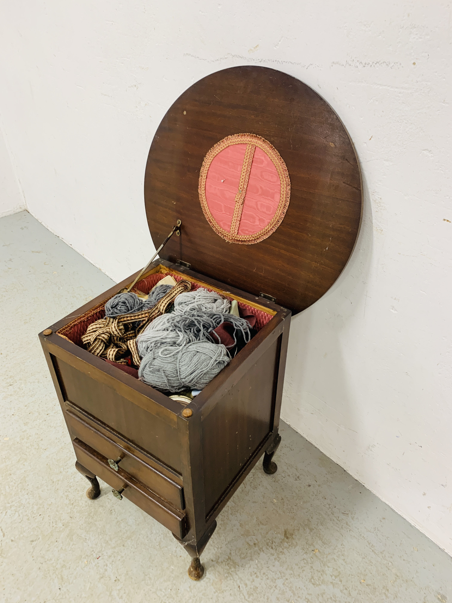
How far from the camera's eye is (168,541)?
1386 mm

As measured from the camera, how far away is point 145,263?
2098 mm

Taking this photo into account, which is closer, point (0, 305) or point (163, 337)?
point (163, 337)

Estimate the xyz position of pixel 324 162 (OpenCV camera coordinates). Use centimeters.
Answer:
(25, -35, 104)

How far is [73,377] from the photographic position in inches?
44.4

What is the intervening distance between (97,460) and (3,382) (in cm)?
92

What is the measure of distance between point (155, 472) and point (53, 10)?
1.92 metres

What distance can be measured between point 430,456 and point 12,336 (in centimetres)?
197

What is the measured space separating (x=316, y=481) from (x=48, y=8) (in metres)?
2.26

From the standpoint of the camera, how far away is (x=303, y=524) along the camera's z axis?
1431mm

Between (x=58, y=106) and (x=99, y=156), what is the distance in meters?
0.39

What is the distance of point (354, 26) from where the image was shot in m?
0.93

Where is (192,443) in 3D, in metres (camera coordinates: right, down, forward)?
(-0.08, 0.32, 0.93)

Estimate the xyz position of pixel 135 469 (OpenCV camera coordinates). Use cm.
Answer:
(-25, 46, 115)

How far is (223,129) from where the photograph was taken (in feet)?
3.91

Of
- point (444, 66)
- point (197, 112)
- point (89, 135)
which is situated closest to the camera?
point (444, 66)

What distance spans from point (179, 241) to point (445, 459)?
1.08m

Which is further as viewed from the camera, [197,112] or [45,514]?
[45,514]

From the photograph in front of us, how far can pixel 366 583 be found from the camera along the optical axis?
129cm

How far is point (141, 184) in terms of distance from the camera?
1833 millimetres

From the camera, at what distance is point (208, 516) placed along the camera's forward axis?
1186 mm

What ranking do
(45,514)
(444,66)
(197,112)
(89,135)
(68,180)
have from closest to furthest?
(444,66), (197,112), (45,514), (89,135), (68,180)

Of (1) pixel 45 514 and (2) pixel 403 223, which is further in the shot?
(1) pixel 45 514
